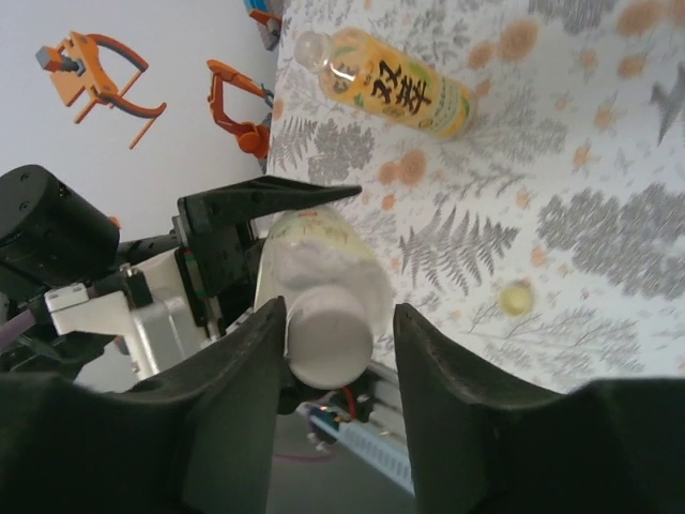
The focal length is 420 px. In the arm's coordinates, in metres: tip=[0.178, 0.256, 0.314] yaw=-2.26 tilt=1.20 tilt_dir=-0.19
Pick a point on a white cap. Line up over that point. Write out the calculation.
White cap: at (329, 339)
Where the gripper would land: (339, 309)
Gap right in the picture ≈ 0.003 m
Gap up in the picture ≈ -0.010 m
Picture right, in the arm's axes = (cos(yaw), sin(yaw)) = (cos(-2.26), sin(-2.26)) = (-0.636, -0.772)
Picture up, in the arm's axes = (-sin(yaw), cos(yaw)) = (0.772, -0.636)
Move = gap right * picture right + gap up * picture up = 0.003 * (-0.636, -0.772) + (-0.010) * (0.772, -0.636) = (-0.010, 0.004) m
Goal = tip + move = (0.178, 0.256) + (-0.010, 0.004) = (0.168, 0.260) m
Distance to move = sqrt((-0.010)^2 + 0.004^2) = 0.011 m
Lined up before moving (within 0.02 m)? 0.011 < 0.02, so yes
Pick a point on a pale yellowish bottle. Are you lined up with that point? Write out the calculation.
Pale yellowish bottle: at (365, 74)
Where the gripper would land: (339, 309)
Gap right in the picture ≈ -0.134 m (measured parallel to the ground, though from here the point appears right of the landing spot)
Gap up in the picture ≈ 0.188 m
Picture right, in the arm's axes = (cos(yaw), sin(yaw)) = (cos(-2.26), sin(-2.26)) = (-0.636, -0.772)
Picture up, in the arm's axes = (-sin(yaw), cos(yaw)) = (0.772, -0.636)
Move = gap right * picture right + gap up * picture up = -0.134 * (-0.636, -0.772) + 0.188 * (0.772, -0.636) = (0.230, -0.016) m
Goal = tip + move = (0.178, 0.256) + (0.230, -0.016) = (0.408, 0.240) m
Distance to move = sqrt(0.230^2 + (-0.016)^2) = 0.231 m
Lined up (within 0.02 m)? 0.231 >= 0.02, so no
